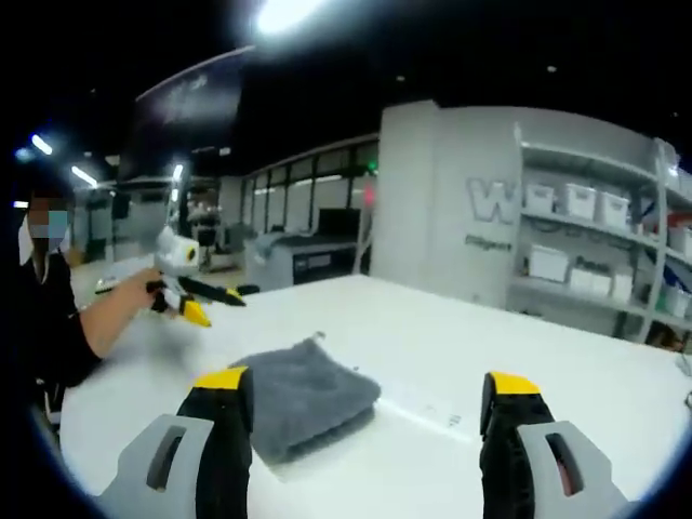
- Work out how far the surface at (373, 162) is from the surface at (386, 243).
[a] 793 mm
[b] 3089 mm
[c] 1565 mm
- [c] 1565 mm
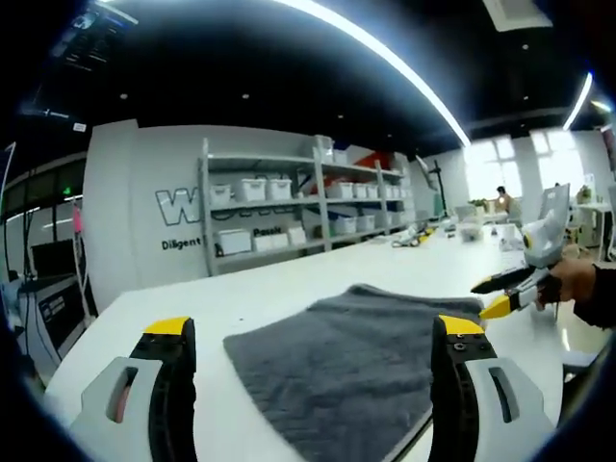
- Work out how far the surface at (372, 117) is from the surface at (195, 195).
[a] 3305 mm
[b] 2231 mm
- [a] 3305 mm
